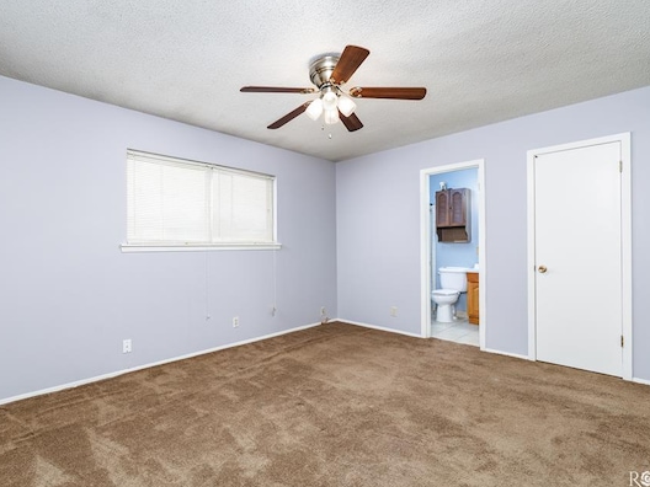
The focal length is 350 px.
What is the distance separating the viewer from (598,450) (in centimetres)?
209

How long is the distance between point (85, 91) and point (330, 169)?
3.33m

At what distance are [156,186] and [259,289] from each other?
1.70 meters

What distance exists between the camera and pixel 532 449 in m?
2.08

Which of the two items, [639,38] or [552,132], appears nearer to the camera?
[639,38]

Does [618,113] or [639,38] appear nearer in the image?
[639,38]

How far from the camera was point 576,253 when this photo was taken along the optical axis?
3.46 m

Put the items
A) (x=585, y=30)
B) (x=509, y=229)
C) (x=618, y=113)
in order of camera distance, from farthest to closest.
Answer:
(x=509, y=229) > (x=618, y=113) > (x=585, y=30)

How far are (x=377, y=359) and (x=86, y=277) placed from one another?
2841 millimetres

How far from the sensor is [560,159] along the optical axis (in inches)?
140

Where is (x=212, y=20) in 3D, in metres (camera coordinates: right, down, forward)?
(-0.66, -1.29, 2.01)

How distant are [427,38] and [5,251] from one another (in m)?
3.35

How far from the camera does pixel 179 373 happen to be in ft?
10.3

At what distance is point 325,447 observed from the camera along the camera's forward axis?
205 centimetres

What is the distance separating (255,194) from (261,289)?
120cm

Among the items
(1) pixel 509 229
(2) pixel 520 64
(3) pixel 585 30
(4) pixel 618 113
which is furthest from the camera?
(1) pixel 509 229

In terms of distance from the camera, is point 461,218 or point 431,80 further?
point 461,218

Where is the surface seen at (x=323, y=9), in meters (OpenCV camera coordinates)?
(-0.02, -1.29, 1.96)

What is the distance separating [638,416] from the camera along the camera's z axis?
2514mm

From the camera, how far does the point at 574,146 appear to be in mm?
3475

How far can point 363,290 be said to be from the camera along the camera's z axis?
5172 millimetres

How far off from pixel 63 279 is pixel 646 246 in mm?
4856

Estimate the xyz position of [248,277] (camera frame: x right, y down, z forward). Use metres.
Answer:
(-0.95, 0.41, 4.23)
